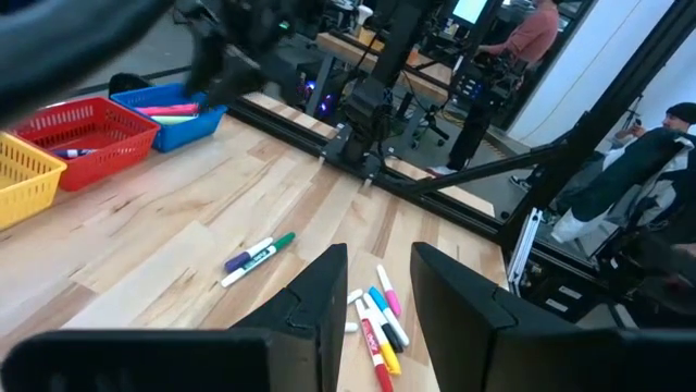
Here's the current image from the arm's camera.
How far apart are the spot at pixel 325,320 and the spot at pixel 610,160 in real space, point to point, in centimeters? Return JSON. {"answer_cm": 264.4}
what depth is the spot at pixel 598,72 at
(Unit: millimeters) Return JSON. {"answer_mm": 3805}
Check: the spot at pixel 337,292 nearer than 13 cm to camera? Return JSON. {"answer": true}
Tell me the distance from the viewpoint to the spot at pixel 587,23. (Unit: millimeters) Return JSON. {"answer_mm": 3848}
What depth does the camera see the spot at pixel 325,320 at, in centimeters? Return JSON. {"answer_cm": 6.4}
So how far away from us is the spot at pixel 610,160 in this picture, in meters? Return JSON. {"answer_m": 2.147}
